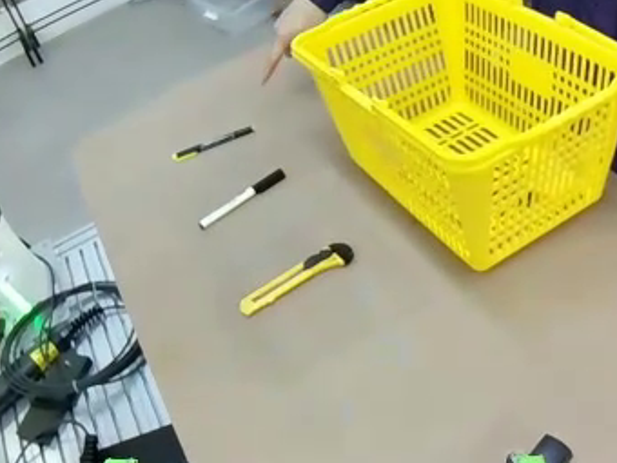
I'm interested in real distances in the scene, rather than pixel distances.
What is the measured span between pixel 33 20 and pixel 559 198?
158.33 inches

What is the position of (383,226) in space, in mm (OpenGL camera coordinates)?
(91, 7, -799)

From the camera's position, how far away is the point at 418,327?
0.67 m

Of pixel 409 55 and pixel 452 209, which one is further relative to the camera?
pixel 409 55

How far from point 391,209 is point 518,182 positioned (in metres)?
0.23

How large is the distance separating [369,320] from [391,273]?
6.7cm

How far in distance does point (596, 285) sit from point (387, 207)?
0.28m

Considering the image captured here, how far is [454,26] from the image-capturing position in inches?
32.12

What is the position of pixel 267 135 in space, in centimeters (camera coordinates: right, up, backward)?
(-6.4, 15.1, -102.9)

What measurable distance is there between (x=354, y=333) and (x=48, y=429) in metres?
0.41

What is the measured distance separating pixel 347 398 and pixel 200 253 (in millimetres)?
339

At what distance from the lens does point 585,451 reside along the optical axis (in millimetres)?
512

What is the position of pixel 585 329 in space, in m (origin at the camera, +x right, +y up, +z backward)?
(0.266, -0.091, -0.594)

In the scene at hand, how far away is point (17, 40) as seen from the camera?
12.812ft

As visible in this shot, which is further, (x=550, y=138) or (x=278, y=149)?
(x=278, y=149)

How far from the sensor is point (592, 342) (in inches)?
22.87

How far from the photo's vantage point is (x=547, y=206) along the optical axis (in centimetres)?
64.6

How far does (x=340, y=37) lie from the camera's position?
787mm

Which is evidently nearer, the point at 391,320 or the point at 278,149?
the point at 391,320

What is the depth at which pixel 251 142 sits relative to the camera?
1036 mm

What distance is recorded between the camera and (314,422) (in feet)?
2.10
